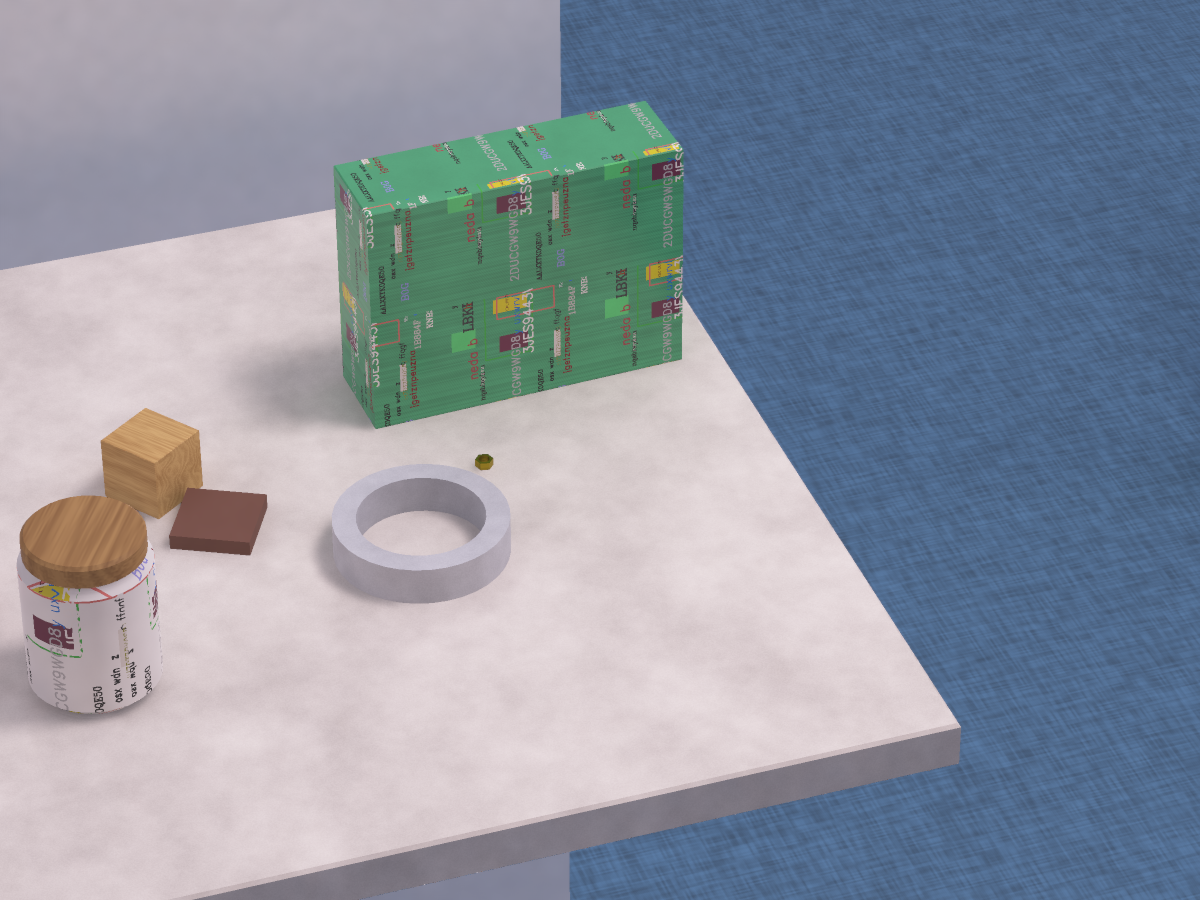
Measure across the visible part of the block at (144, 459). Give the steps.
Physical span ~ 6.8 cm
Opposite edges: (101, 441), (202, 484)
Span in the image = sqrt((202 - 101)**2 + (484 - 441)**2) = 110 px
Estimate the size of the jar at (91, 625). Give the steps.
Physical span ~ 12.1 cm
Opposite edges: (78, 496), (101, 713)
Span in the image = sqrt((101 - 78)**2 + (713 - 496)**2) = 218 px
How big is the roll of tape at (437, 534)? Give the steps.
Physical span ~ 10.3 cm
Opposite edges: (332, 534), (510, 534)
Span in the image = 510 - 332 = 178 px
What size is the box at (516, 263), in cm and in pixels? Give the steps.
Physical span ~ 21.2 cm
Opposite edges: (340, 300), (682, 229)
Span in the image = sqrt((682 - 340)**2 + (300 - 229)**2) = 349 px
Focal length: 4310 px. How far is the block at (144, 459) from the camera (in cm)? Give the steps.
Depth = focal length * physical span / span in the image = 4310 * 6.8 / 110 = 266.4 cm
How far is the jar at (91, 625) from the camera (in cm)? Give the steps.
Depth = focal length * physical span / span in the image = 4310 * 12.1 / 218 = 239.2 cm
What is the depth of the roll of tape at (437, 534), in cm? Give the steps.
Depth = focal length * physical span / span in the image = 4310 * 10.3 / 178 = 249.4 cm
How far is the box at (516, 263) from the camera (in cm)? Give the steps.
Depth = focal length * physical span / span in the image = 4310 * 21.2 / 349 = 261.8 cm
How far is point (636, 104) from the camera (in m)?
2.627
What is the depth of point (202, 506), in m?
2.537
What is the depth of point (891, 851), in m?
3.698
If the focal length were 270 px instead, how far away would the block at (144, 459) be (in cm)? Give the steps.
Depth = focal length * physical span / span in the image = 270 * 6.8 / 110 = 16.7 cm
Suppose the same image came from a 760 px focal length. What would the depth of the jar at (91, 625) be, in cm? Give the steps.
Depth = focal length * physical span / span in the image = 760 * 12.1 / 218 = 42.2 cm
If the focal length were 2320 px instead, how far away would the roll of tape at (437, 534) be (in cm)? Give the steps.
Depth = focal length * physical span / span in the image = 2320 * 10.3 / 178 = 134.2 cm
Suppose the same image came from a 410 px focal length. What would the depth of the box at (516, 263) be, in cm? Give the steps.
Depth = focal length * physical span / span in the image = 410 * 21.2 / 349 = 24.9 cm
